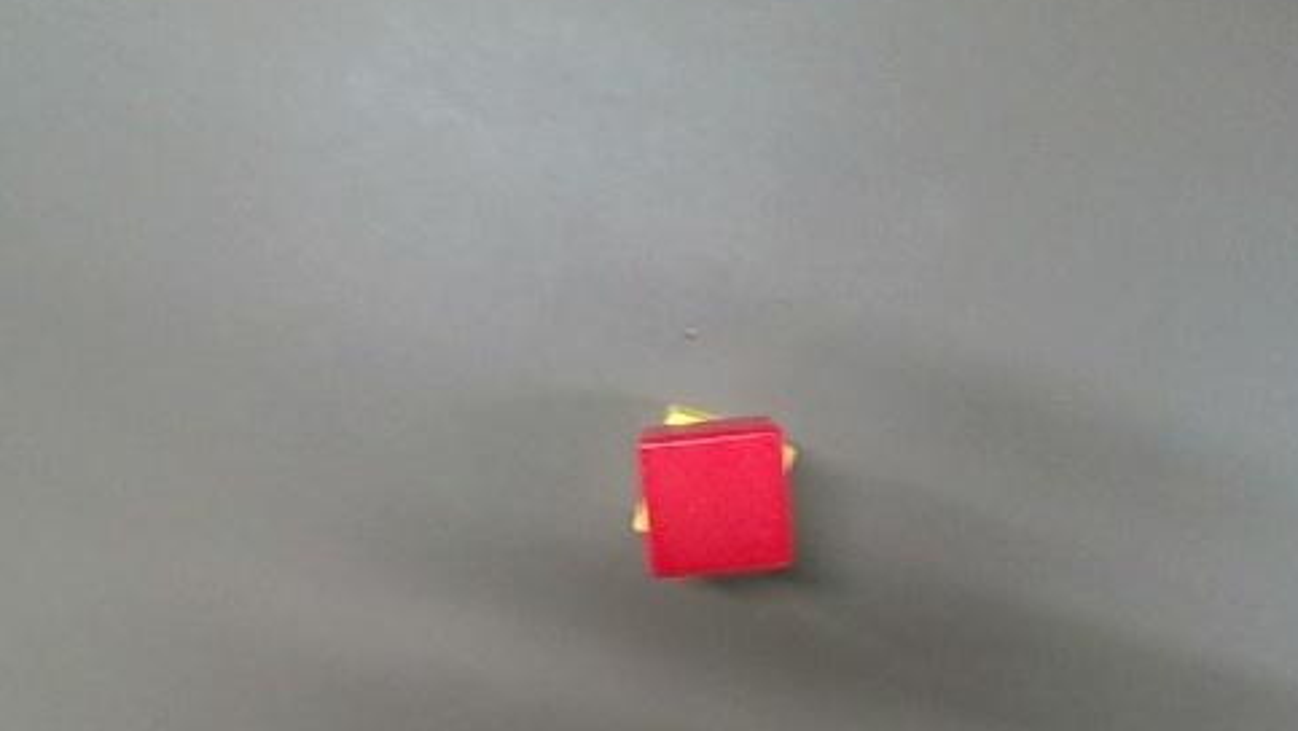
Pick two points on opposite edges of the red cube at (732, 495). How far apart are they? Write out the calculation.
Real span ≈ 4.9 cm
Edges: (645, 503), (789, 490)
Apparent span = sqrt((789 - 645)^2 + (503 - 490)^2) = 145 px
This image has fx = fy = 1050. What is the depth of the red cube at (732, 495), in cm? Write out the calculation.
Depth = focal length * real span / apparent span = 1050 * 4.9 / 145 = 35.5 cm
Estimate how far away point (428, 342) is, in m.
0.458
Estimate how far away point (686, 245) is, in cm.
43.8
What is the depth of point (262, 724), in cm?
49.6
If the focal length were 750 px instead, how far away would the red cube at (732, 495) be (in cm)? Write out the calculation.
Depth = focal length * real span / apparent span = 750 * 4.9 / 145 = 25.3 cm
